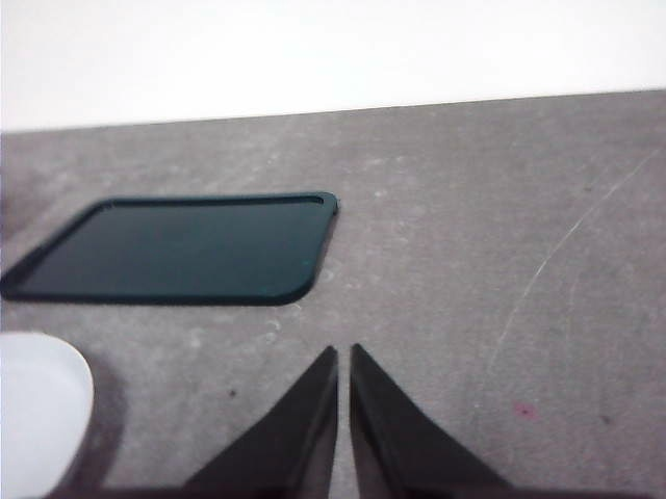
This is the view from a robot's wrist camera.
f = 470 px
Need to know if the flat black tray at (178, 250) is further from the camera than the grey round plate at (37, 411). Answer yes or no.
Yes

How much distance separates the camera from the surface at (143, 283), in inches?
14.4 inches

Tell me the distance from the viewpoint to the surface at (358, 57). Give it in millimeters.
650 millimeters

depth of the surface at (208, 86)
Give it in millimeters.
699 millimeters

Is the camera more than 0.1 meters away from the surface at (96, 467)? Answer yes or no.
Yes

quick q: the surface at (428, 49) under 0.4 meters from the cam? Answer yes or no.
No

